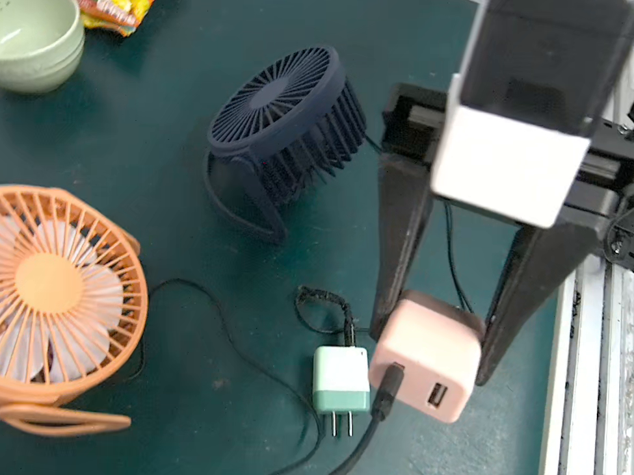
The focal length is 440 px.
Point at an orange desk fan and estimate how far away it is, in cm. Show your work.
Pixel: (19, 315)
Endpoints: (3, 421), (39, 188)
Size in pixels = √((39 − 3)² + (421 − 188)²) = 236 px
Real size ≈ 13.4 cm
Distance from the camera = focal length × real size ÷ size in pixels = 440 × 13.4 ÷ 236 = 25.0 cm
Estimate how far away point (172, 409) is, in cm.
32.6
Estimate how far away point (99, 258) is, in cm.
29.5
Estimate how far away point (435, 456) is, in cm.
33.9
